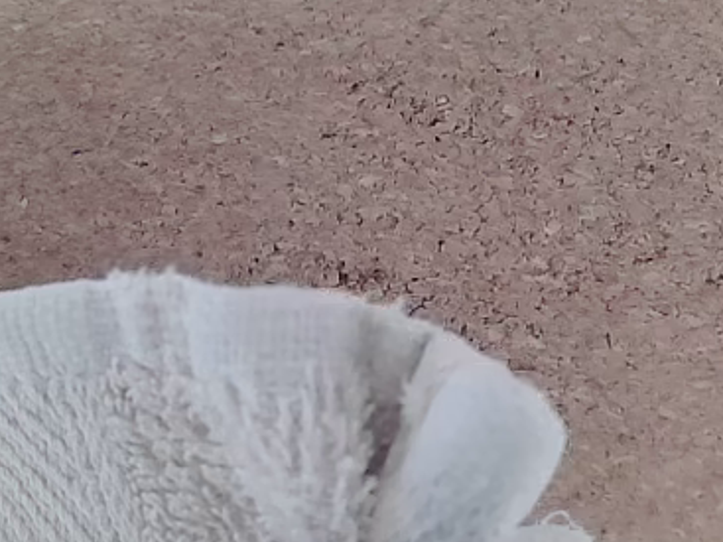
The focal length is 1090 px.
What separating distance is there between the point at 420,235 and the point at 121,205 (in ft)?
0.136

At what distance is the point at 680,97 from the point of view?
0.147m

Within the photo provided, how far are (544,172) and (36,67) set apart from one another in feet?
0.245

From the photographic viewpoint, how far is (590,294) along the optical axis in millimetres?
143

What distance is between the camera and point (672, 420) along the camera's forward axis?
5.50 inches

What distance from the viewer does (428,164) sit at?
5.76 inches

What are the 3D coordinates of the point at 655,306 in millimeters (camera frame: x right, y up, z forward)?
(39, -5, 142)

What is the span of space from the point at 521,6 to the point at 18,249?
79mm

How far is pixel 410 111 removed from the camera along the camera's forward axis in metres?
0.148

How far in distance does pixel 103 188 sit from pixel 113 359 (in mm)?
30

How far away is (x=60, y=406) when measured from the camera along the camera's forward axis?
0.127 meters

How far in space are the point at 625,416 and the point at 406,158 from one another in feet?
0.149

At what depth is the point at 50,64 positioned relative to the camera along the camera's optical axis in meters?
0.151

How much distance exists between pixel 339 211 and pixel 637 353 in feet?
0.145

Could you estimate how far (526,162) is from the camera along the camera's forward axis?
0.146 meters

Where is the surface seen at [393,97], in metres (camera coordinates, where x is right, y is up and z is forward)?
(0.004, 0.024, 0.148)

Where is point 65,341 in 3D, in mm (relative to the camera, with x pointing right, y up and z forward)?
(-36, -8, 129)

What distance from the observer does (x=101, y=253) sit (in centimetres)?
14.6

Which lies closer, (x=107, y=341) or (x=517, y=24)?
(x=107, y=341)
